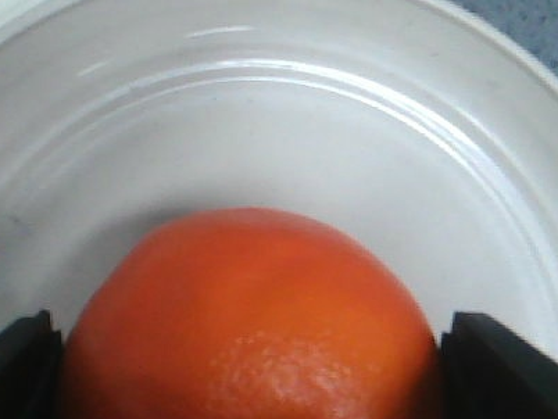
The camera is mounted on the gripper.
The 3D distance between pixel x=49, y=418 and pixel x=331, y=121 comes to 4 inches.
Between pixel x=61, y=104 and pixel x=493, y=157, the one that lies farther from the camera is pixel x=493, y=157.
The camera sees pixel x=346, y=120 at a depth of 7 inches.
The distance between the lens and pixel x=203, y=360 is 4 inches.
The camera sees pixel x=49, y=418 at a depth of 4 inches.
